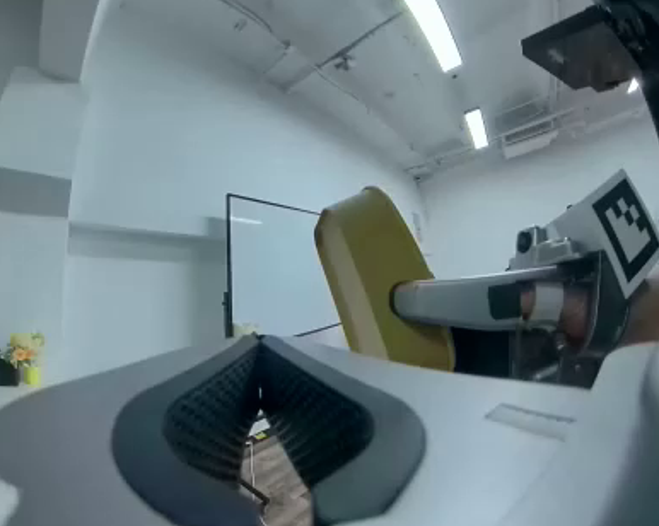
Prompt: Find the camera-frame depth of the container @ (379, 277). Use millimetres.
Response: ~185 millimetres

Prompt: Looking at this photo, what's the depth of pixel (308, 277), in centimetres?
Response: ~184.4 centimetres

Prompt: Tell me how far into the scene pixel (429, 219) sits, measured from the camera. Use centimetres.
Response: ~486.8 centimetres

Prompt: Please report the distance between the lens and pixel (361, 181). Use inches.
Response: ~118.9 inches

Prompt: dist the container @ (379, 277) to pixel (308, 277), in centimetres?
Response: ~167.2 centimetres

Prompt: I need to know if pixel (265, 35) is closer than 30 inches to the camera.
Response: Nope

